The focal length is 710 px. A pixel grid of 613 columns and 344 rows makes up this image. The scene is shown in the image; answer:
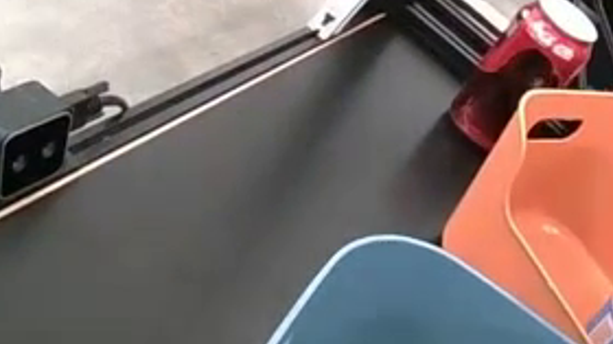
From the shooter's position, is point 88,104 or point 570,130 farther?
point 570,130

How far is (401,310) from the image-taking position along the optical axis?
0.316 m

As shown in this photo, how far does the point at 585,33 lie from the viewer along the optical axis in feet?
1.770

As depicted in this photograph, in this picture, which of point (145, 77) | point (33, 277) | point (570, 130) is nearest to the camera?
point (33, 277)

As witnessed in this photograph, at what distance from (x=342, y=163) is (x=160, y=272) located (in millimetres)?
179

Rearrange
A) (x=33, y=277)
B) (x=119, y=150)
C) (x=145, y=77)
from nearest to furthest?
(x=33, y=277) → (x=119, y=150) → (x=145, y=77)

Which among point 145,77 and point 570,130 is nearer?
point 570,130

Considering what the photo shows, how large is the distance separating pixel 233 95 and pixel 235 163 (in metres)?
0.068

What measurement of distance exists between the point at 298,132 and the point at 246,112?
0.131 ft

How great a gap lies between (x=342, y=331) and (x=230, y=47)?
1730 mm

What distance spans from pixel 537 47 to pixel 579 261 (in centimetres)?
16.8

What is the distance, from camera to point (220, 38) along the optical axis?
6.583 ft

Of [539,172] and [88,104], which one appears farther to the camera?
[539,172]

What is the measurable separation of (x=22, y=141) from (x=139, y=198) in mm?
84

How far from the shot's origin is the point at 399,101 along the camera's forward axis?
0.610m

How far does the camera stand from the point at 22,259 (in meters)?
0.358

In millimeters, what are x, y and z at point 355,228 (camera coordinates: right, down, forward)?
(34, 39, 476)

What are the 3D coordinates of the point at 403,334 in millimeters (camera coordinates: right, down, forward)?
(46, 75, 322)

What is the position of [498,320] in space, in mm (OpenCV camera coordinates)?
(85, 66, 305)

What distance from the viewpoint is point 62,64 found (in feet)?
5.497

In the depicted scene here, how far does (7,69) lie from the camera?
1594mm

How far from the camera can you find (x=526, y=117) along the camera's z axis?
46.4cm

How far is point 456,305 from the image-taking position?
1.015ft
